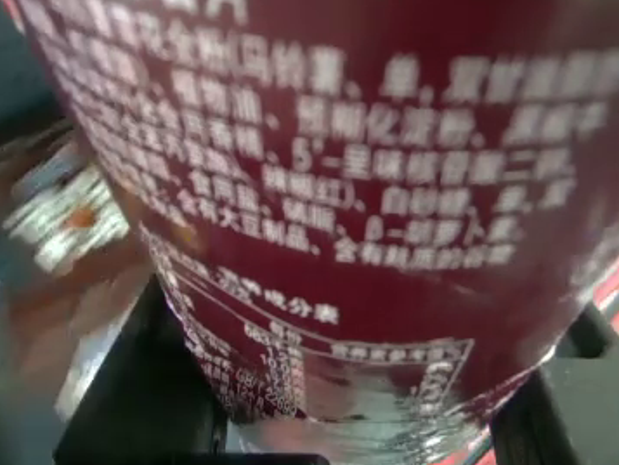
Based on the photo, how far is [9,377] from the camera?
16.00 inches

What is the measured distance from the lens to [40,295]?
0.44m

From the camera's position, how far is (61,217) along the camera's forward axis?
15.29 inches

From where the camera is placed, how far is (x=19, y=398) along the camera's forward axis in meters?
0.40

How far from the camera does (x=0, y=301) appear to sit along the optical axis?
0.44m

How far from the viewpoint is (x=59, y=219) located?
38.8 cm
